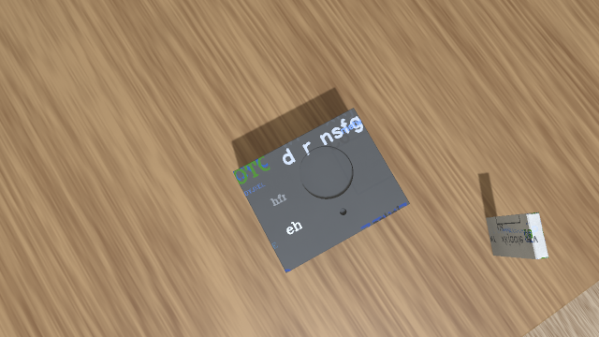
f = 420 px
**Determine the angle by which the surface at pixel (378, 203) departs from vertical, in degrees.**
90 degrees

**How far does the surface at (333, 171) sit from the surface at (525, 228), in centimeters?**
15 centimetres

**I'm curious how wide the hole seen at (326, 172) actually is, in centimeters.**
4 centimetres

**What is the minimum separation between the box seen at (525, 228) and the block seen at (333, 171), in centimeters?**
8 centimetres

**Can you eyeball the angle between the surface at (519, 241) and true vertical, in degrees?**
0 degrees

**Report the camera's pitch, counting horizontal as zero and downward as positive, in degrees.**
81 degrees

